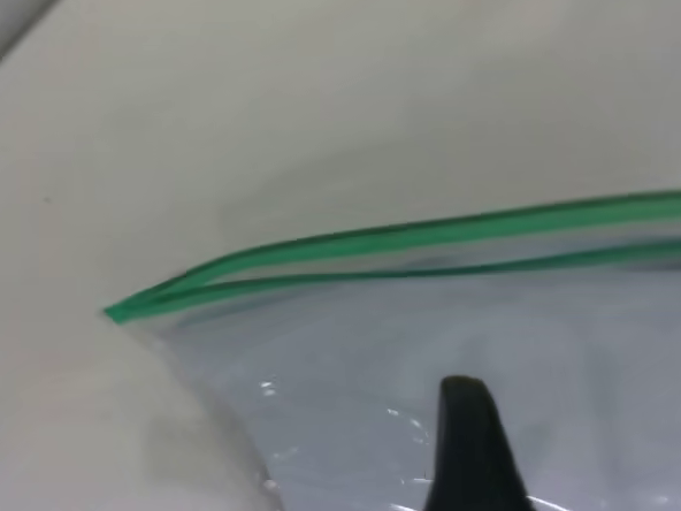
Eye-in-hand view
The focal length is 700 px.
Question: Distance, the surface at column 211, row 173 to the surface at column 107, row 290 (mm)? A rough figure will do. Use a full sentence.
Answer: The vector from the surface at column 211, row 173 to the surface at column 107, row 290 has a length of 70 mm.

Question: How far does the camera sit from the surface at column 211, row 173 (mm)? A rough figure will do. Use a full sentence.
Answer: The surface at column 211, row 173 has a depth from the camera of 321 mm.

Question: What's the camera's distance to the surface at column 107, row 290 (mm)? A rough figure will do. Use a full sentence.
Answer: In this image, the depth of the surface at column 107, row 290 is roughly 313 mm.

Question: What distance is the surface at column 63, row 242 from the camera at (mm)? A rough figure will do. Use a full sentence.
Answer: The estimated depth of the surface at column 63, row 242 from the camera is 316 mm.

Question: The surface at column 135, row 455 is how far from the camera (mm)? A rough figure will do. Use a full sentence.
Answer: Along the camera's viewing axis, the surface at column 135, row 455 is 306 mm out.

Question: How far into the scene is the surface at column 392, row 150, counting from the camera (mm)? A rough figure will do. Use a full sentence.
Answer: In this image, the depth of the surface at column 392, row 150 is roughly 316 mm.

